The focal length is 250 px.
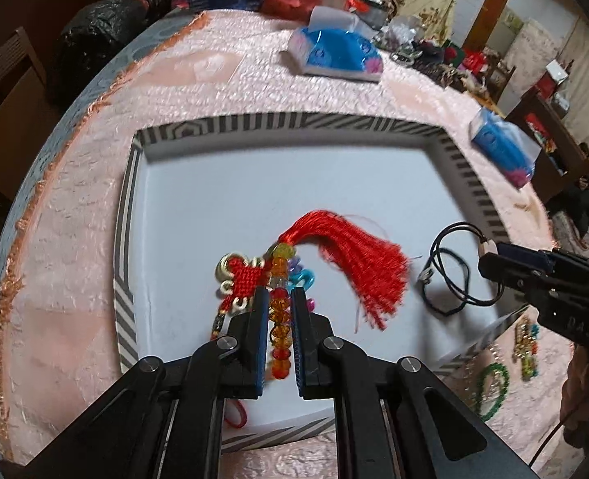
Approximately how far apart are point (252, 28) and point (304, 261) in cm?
48.6

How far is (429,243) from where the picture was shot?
8.22 inches

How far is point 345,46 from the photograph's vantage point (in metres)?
0.284

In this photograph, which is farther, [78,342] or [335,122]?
[335,122]

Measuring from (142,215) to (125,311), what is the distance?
8.2 centimetres

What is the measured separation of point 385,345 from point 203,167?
20.1 centimetres

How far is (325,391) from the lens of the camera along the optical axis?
0.066 metres

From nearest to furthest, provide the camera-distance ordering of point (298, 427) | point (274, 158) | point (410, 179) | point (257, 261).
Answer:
1. point (298, 427)
2. point (257, 261)
3. point (274, 158)
4. point (410, 179)

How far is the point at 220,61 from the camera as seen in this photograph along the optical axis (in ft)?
0.949

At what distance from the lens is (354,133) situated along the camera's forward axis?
235mm

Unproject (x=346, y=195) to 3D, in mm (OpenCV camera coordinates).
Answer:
(45, -37, 212)

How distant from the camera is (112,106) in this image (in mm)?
220

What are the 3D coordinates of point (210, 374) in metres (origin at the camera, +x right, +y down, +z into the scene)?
(-0.023, 0.038, 0.061)

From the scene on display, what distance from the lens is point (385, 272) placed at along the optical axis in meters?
0.185

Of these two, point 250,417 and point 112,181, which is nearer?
point 250,417

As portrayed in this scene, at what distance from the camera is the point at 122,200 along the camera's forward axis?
13.8 cm

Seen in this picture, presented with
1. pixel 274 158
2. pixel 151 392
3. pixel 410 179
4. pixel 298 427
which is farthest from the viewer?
pixel 410 179

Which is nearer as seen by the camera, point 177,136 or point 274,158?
point 177,136

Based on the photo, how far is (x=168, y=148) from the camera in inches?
7.43

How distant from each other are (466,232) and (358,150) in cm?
14.7

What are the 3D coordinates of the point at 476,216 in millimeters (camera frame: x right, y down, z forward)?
(202, -24, 226)

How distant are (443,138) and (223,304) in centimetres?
29.5

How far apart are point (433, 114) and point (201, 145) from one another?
360 mm
